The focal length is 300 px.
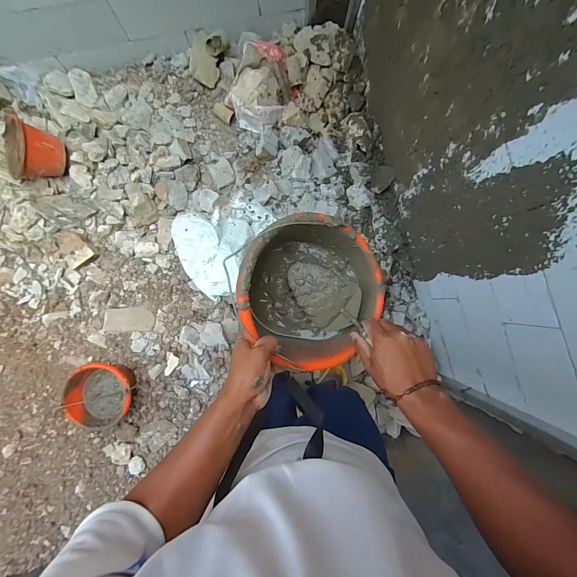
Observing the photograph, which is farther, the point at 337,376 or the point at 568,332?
the point at 337,376

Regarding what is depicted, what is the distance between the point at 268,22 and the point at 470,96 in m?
1.087

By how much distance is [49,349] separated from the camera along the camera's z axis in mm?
1300

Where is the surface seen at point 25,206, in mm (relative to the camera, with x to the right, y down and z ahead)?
(-1162, -365, 1329)

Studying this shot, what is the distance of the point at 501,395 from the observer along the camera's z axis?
1030 millimetres

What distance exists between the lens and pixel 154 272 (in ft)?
4.408

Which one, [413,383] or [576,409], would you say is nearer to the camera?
[413,383]

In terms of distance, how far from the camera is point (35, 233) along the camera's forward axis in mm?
1347

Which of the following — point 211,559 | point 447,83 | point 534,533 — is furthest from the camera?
point 447,83

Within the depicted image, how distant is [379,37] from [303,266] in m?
1.293

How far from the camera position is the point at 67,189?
4.495 feet

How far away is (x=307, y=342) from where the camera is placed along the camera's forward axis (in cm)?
53.2

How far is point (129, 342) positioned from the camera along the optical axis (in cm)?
128.1

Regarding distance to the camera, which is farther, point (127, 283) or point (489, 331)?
point (127, 283)

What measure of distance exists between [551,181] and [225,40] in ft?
4.878

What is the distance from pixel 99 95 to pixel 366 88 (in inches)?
49.11

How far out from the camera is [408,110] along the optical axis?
1.149m

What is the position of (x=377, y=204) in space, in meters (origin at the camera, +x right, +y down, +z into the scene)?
(0.415, -0.392, 1.396)

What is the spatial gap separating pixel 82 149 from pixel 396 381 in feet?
5.054

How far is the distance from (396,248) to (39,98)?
5.849 feet

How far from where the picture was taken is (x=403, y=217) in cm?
141.4

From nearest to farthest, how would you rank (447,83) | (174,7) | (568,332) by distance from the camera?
1. (568,332)
2. (447,83)
3. (174,7)

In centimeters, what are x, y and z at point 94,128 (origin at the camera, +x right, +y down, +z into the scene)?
(-87.2, -71.9, 134.8)
